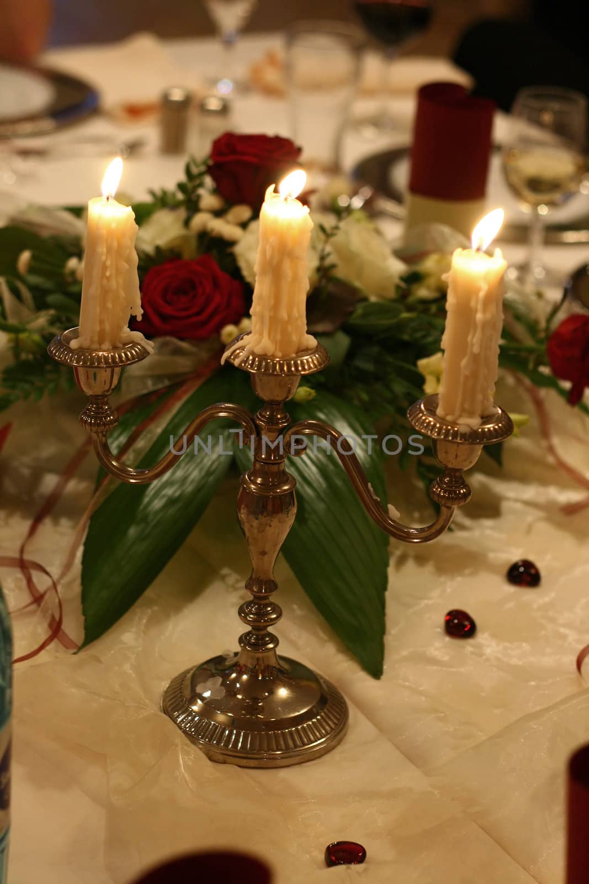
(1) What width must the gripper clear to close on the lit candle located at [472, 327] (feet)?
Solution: About 0.1 ft across.
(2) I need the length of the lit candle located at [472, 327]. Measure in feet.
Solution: Approximately 0.4 ft.
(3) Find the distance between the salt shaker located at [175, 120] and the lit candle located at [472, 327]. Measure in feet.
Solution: I get 2.6 ft.
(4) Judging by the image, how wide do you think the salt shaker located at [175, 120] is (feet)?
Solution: It's about 0.1 ft across.
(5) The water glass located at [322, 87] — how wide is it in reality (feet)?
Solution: Around 0.2 ft across.
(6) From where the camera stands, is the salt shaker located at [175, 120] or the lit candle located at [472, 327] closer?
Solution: The lit candle, it seems.
